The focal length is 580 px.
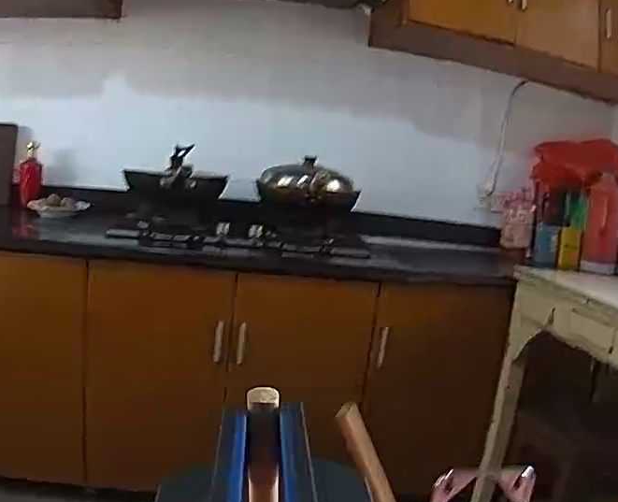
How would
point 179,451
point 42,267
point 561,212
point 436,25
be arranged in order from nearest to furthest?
point 42,267 < point 179,451 < point 436,25 < point 561,212

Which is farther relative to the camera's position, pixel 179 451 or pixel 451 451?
pixel 451 451

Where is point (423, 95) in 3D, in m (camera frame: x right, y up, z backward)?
(0.408, 0.550, -1.975)

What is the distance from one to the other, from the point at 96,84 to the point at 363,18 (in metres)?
0.936

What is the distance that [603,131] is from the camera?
2.136 meters

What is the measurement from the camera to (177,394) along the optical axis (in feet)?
4.608

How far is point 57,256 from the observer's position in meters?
1.297

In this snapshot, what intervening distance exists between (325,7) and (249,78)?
0.372 metres

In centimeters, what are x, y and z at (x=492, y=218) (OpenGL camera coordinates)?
(68.6, 12.6, -208.5)

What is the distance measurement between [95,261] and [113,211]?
1.694 ft

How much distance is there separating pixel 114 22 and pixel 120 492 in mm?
1487

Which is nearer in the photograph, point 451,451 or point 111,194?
point 451,451

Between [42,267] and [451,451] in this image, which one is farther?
[451,451]

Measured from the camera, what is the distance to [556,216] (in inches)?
78.21

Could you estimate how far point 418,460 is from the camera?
1.570 metres

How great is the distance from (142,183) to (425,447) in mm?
1081

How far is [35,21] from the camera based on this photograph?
5.585 feet

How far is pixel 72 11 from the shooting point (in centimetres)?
165.3

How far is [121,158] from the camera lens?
181.7cm

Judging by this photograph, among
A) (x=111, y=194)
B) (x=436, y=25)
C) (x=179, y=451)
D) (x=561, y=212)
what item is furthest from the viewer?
(x=561, y=212)

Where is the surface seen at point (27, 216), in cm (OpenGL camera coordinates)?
(-83.9, 11.1, -158.4)

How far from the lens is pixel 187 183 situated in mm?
1481

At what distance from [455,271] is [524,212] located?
24.89 inches
